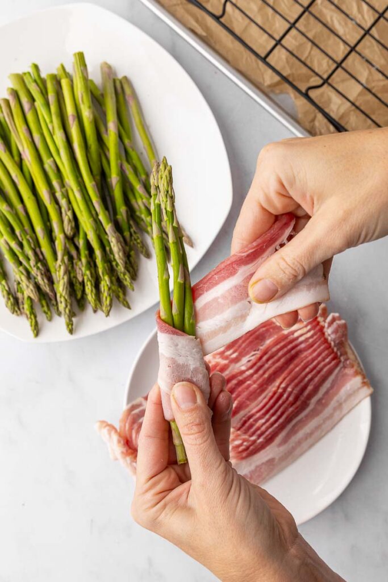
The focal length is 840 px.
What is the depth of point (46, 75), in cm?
64.9
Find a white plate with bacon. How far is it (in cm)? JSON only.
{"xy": [326, 450], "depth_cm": 65.3}
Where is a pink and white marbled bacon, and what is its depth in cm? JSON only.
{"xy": [273, 394], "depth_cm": 67.0}
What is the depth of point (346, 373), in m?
0.665
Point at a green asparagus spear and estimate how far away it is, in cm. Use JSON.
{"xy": [52, 215], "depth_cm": 64.4}
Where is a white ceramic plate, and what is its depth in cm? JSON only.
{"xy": [309, 467], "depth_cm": 65.3}
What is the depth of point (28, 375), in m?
0.679
